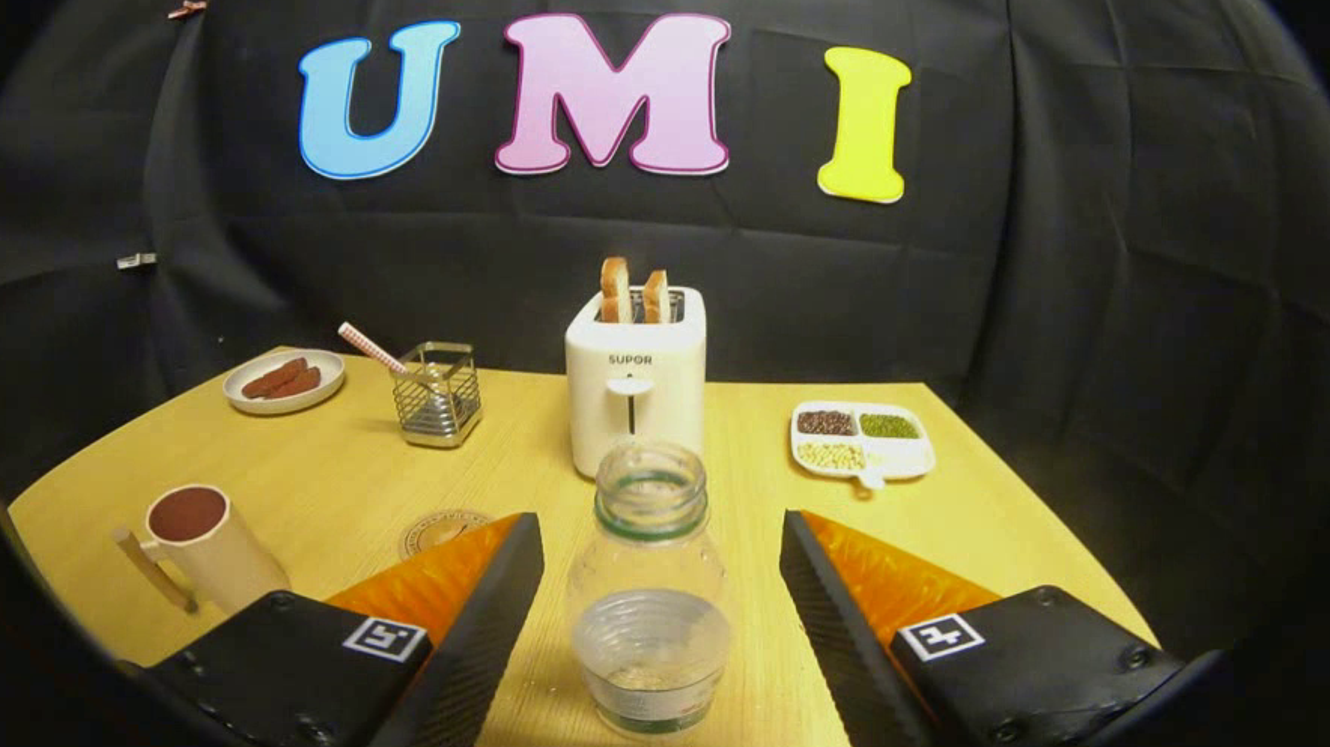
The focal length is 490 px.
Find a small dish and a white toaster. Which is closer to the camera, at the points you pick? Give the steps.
Small dish: at (265, 408), depth: about 47.9 cm
White toaster: at (632, 362), depth: about 40.2 cm
Depths: 40.2 < 47.9
Answer: white toaster
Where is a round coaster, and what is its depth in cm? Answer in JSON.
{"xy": [438, 528], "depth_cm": 34.4}
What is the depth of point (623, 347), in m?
0.401
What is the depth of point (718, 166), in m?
0.697
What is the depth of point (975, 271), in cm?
76.2
